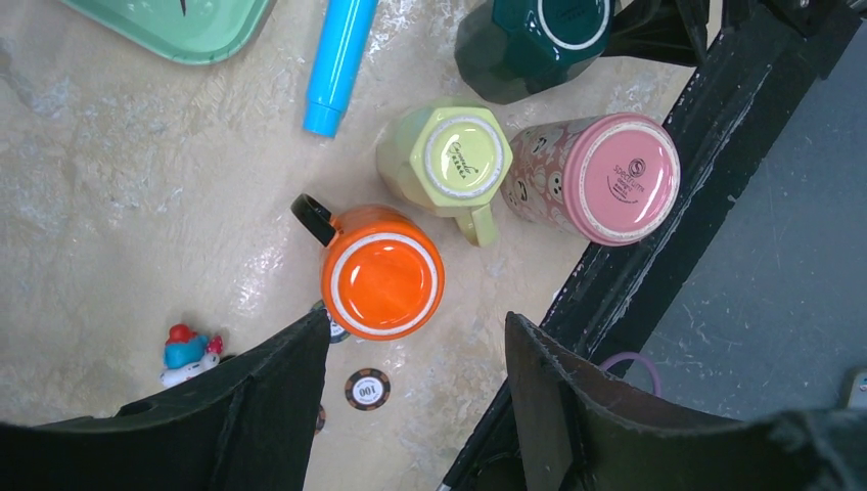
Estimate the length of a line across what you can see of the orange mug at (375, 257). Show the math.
Actual size ≈ 7.3 cm
Edge pixels: (321, 276), (428, 239)
Size in pixels = √((428 - 321)² + (276 - 239)²) = 113 px
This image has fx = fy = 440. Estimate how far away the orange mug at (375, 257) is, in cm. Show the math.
Depth = focal length · actual size / size in pixels = 440 · 7.3 / 113 = 28.4 cm
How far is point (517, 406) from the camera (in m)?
0.126
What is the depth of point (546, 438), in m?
0.094
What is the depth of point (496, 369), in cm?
41.7
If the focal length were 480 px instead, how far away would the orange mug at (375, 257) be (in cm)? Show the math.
Depth = focal length · actual size / size in pixels = 480 · 7.3 / 113 = 31.0 cm
